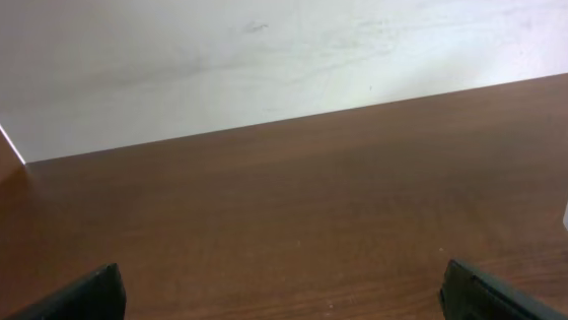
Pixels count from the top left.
Input: depth from camera for the spot at (562,176)
A rough figure will do.
Output: About 14 inches.
Input: Work out how far the spot at (10,153) is from the camera's viewpoint. A rough figure will do.
Output: About 26 inches.
Input: Which sits closer to the camera, the spot at (333,91) or the spot at (392,134), in this frame?
Output: The spot at (392,134).
